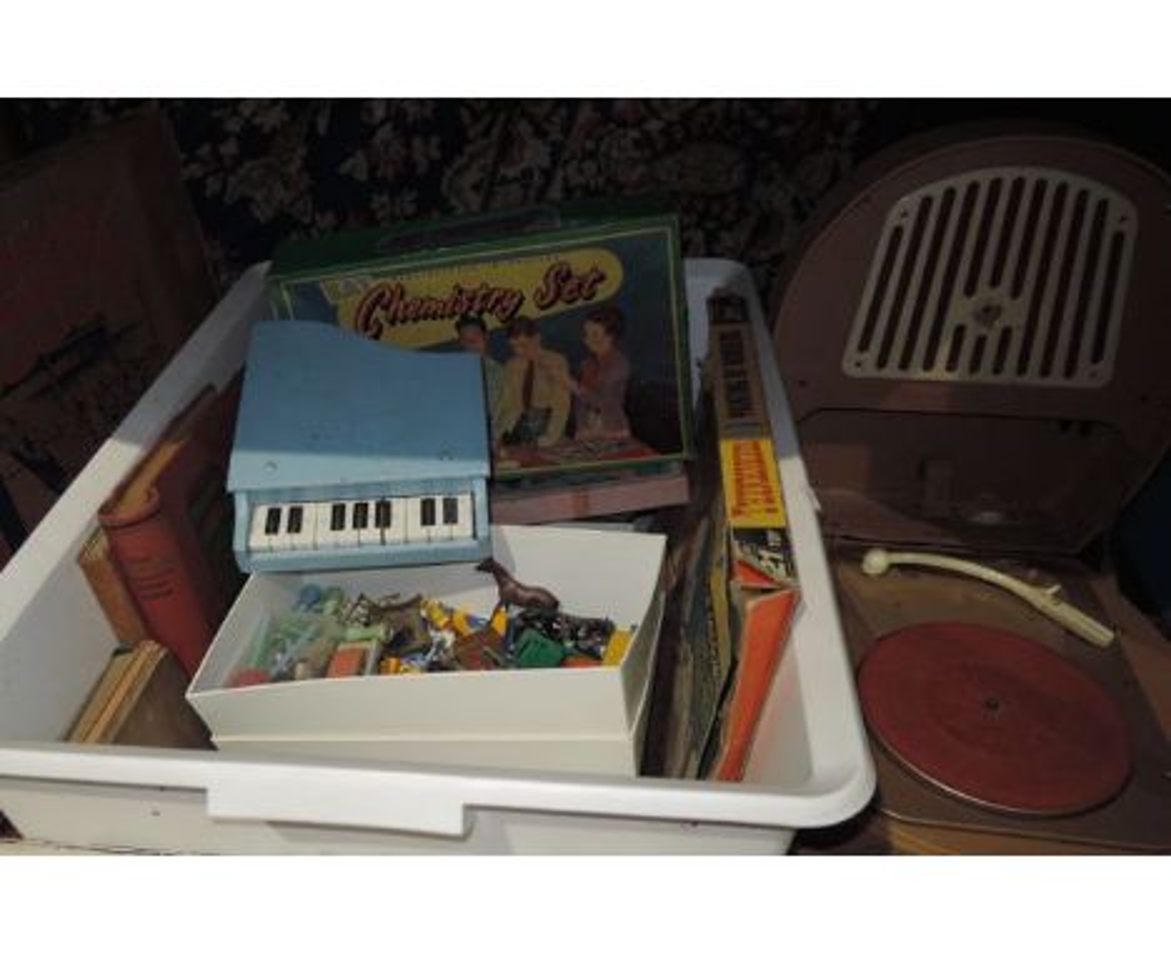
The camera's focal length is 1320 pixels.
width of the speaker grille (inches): 8.3
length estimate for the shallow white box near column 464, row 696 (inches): 11.8
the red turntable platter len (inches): 8.1
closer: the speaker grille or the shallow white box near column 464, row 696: shallow white box
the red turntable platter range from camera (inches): 36.6
